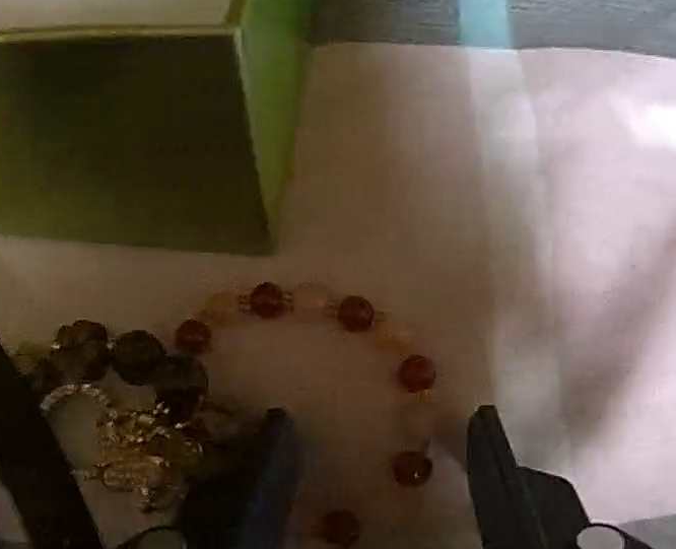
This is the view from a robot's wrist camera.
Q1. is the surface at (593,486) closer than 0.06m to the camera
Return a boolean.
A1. False

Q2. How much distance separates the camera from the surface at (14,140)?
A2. 0.10m

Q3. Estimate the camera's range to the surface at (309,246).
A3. 0.15m

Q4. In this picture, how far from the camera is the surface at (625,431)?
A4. 0.13m

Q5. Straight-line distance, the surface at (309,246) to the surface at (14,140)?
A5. 0.07m

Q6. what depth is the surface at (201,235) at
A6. 0.14m

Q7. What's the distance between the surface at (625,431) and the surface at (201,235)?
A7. 0.11m

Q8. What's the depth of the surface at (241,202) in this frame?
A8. 0.12m

